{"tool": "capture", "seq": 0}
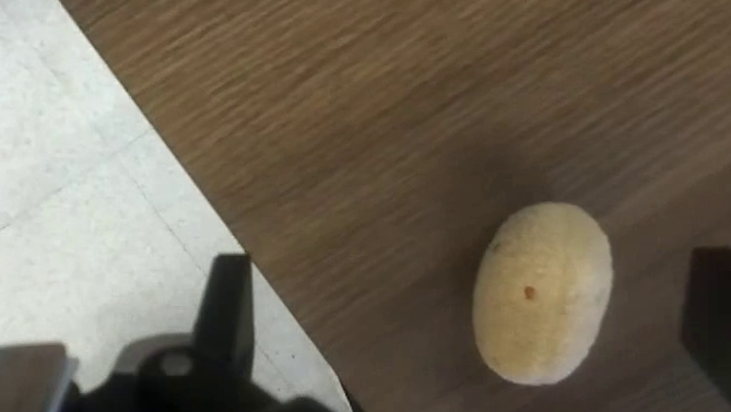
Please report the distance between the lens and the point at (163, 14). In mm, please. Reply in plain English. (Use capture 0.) About 228 millimetres from the camera.
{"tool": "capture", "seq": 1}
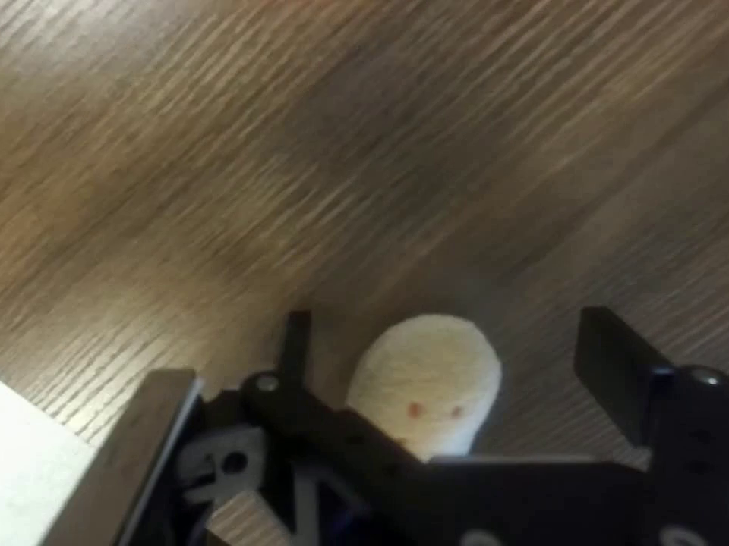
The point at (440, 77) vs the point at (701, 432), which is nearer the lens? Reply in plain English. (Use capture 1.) The point at (701, 432) is closer to the camera.
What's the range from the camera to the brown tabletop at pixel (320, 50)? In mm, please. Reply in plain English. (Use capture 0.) It's about 234 millimetres away.
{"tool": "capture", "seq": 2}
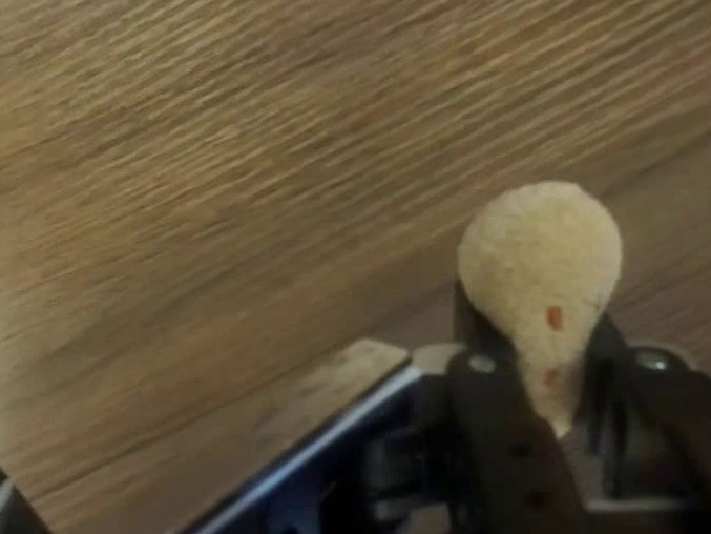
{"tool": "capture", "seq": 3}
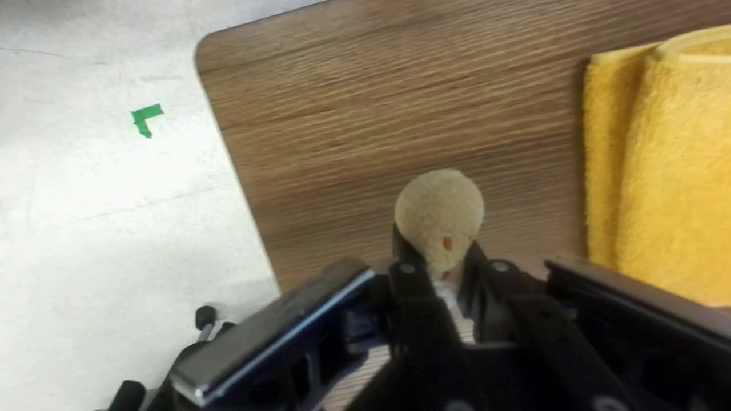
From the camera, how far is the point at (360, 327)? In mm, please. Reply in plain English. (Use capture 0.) Close to 262 millimetres.
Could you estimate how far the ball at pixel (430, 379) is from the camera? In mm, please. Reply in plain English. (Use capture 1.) It's roughly 154 millimetres from the lens.
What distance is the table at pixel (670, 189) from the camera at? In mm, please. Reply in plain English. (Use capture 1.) I'd say 155 millimetres.
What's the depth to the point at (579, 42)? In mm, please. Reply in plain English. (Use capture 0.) 237 millimetres or so.
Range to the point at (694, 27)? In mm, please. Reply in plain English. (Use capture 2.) 203 millimetres, roughly.
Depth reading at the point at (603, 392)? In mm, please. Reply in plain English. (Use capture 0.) 273 millimetres.
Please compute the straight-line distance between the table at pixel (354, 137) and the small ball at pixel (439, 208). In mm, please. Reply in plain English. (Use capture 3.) Close to 118 millimetres.
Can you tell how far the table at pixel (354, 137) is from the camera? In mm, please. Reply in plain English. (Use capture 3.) Estimated at 259 millimetres.
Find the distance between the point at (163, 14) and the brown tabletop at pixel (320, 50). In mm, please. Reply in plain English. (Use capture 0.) Just about 46 millimetres.
